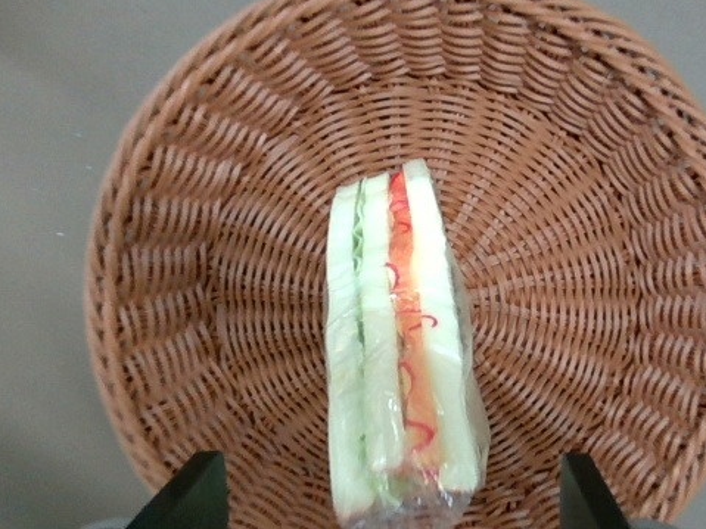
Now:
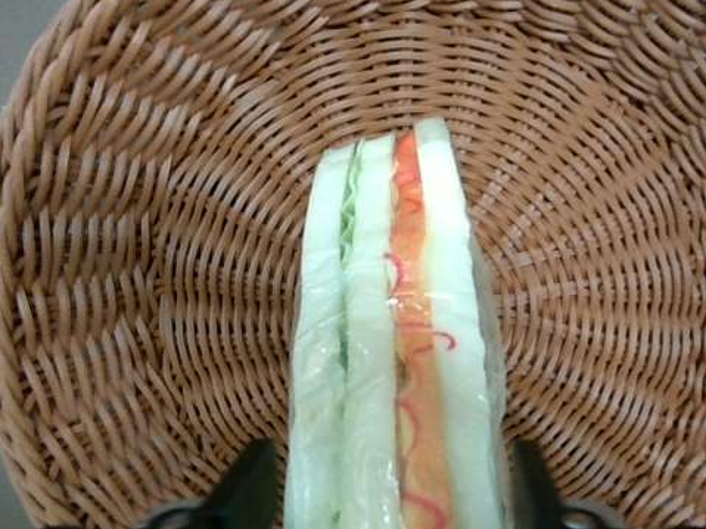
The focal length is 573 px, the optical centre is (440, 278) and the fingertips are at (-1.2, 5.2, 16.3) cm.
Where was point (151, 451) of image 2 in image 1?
[217, 424]
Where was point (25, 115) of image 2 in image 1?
[123, 178]
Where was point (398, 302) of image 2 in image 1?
[397, 296]
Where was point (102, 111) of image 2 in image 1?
[173, 170]
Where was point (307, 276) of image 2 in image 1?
[331, 282]
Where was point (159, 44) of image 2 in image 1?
[212, 119]
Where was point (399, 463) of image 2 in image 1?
[402, 402]
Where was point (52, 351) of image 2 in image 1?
[144, 350]
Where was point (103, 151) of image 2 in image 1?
[174, 198]
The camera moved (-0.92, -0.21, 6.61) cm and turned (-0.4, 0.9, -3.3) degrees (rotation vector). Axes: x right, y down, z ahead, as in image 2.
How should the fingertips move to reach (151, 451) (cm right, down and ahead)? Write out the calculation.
Match in image 1: (217, 424)
Lens distortion: small
Without the rotation = (217, 424) rotated by (0.4, -0.9, 3.3) degrees = (199, 407)
Parallax in x = 199 − 151 = 48 px
Pixels from centre = 199 − 440 = -241 px
Depth = (focal length × move right − pixels from centre × move ahead) / parallax = (573 × (-0.92) − (-241) × 6.61) / 48 = (-527.16 − (-1593.01)) / 48 = 1065.85 / 48 = 22.2 cm
Right of the camera = (x − centre x) × depth / focal length = (151 − 440) × 22.2 / 573 = -11.2 cm
Down from the camera = (y − centre y) × depth / focal length = (451 − 278) × 22.2 / 573 = 6.7 cm
From the fingertips = (right, down, depth) − fingertips = (-11.2, 6.7, 22.2) − (-1.2, 5.2, 16.3) = (-10.0, 1.5, 5.9) cm
Between the fingers? no
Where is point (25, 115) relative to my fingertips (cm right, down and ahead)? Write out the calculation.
Match in image 1: (123, 178)
Lens distortion: small
Without the rotation = (123, 178) rotated by (0.4, -0.9, 3.3) degrees = (117, 154)
Parallax in x = 117 − 25 = 92 px
Pixels from centre = 117 − 440 = -323 px
Depth = (focal length × move right − pixels from centre × move ahead) / parallax = (573 × (-0.92) − (-323) × 6.61) / 92 = (-527.16 − (-2135.03)) / 92 = 1607.87 / 92 = 17.5 cm
Right of the camera = (x − centre x) × depth / focal length = (25 − 440) × 17.5 / 573 = -12.7 cm
Down from the camera = (y − centre y) × depth / focal length = (115 − 278) × 17.5 / 573 = -5.0 cm
From the fingertips = (right, down, depth) − fingertips = (-12.7, -5.0, 17.5) − (-1.2, 5.2, 16.3) = (-11.5, -10.2, 1.2) cm
Between the fingers? no
